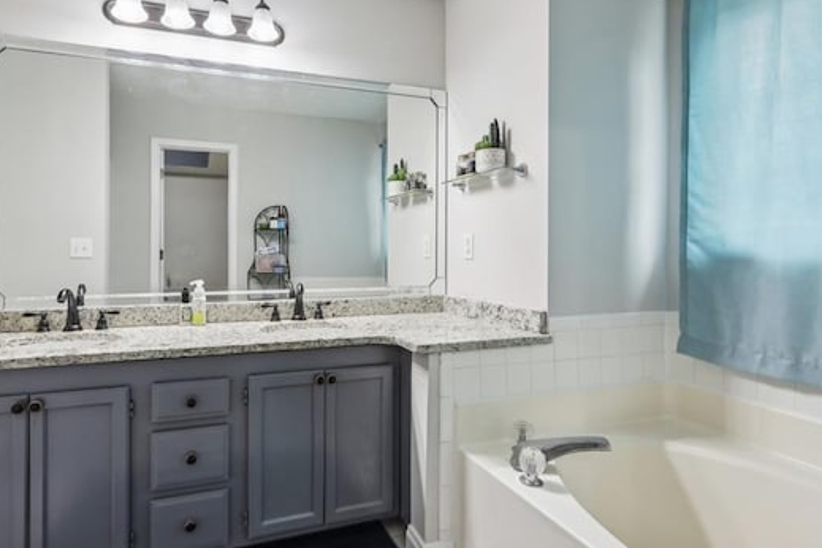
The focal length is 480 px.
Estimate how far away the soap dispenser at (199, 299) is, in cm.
211.5
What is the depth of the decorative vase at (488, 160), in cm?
203.5
